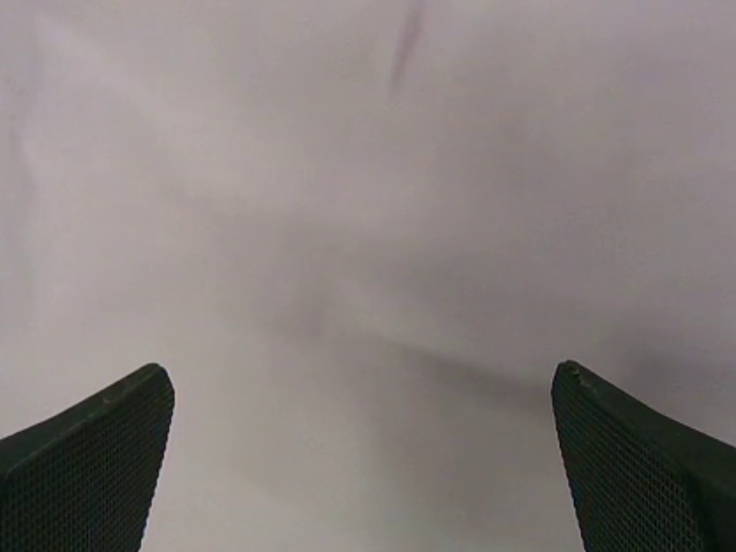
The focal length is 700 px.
The real-world distance between the spot at pixel (526, 353) and the spot at pixel (551, 55) is approximately 74 mm.
The real-world distance between the spot at pixel (89, 492) and the spot at pixel (375, 335) is approximately 101 mm.
The real-world distance between the spot at pixel (683, 510) and the spot at pixel (223, 16) is approximately 183 mm.
Looking through the camera, the spot at pixel (375, 335) is about 197 mm away.
The depth of the spot at pixel (526, 353) is 178 mm.
From the viewpoint of this photo, the spot at pixel (551, 55) is 167 mm away.
Between the spot at pixel (89, 492) and the spot at pixel (223, 16), the nearer to the camera turns out to be the spot at pixel (89, 492).
The spot at pixel (683, 510) appears at a camera distance of 83 mm.
